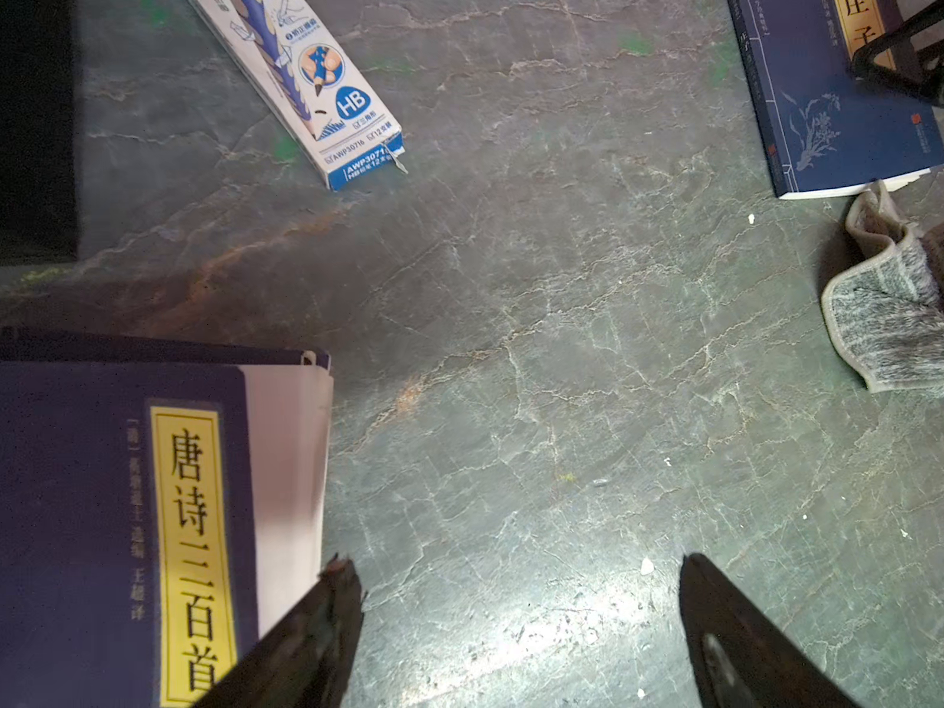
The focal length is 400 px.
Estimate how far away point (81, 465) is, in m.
0.131
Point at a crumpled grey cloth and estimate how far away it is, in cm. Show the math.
Position in the image: (921, 308)
Endpoints: (887, 190), (942, 395)
Size in the image = √((942 − 887)² + (395 − 190)²) = 212 px
Real size ≈ 15.1 cm
Distance from the camera = focal length × real size / size in the image = 400 × 15.1 / 212 = 28.5 cm
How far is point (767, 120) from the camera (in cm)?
30.8
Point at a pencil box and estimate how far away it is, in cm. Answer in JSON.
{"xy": [320, 81], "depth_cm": 21.1}
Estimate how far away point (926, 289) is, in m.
0.287
